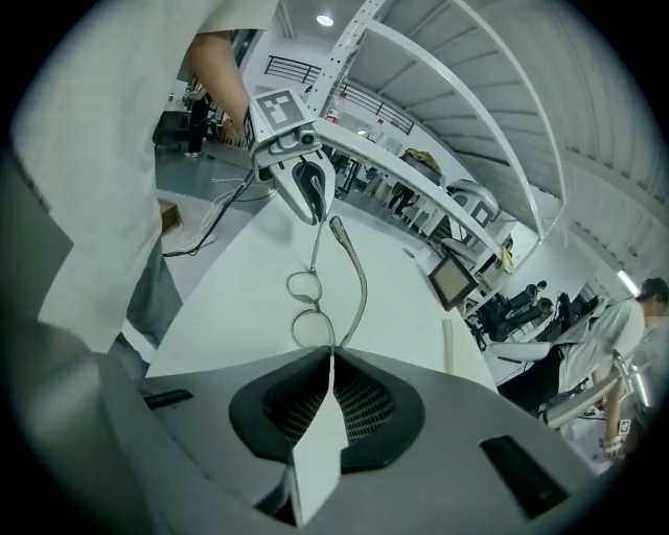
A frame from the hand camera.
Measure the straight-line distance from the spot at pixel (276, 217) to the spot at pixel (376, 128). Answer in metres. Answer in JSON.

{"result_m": 0.874}

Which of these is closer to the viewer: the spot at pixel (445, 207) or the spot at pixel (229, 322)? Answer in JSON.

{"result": "spot at pixel (229, 322)"}

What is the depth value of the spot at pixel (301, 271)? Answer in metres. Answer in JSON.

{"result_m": 0.260}

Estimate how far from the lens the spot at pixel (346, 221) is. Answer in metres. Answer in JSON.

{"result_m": 0.540}

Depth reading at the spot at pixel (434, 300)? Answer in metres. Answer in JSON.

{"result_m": 0.381}

